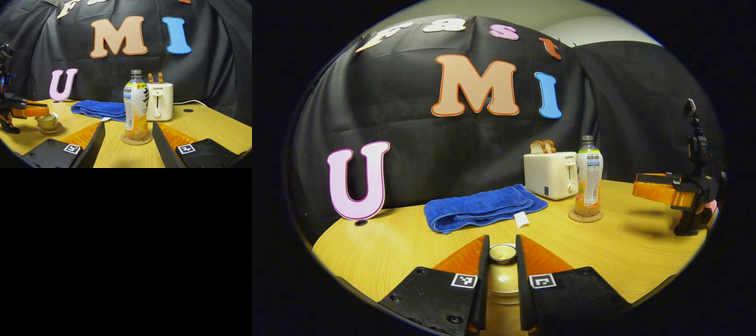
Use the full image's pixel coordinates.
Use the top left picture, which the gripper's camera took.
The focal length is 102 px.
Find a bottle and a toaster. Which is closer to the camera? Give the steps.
Bottle: pixel (135, 105), depth ≈ 18.3 cm
Toaster: pixel (160, 101), depth ≈ 28.8 cm
Depths: 18.3 < 28.8
Closer to the camera: bottle
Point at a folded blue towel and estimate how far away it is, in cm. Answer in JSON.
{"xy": [100, 110], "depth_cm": 36.9}
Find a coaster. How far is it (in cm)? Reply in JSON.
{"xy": [136, 139], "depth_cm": 19.1}
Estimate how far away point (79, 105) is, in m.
0.370
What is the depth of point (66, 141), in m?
0.070
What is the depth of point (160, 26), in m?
0.501
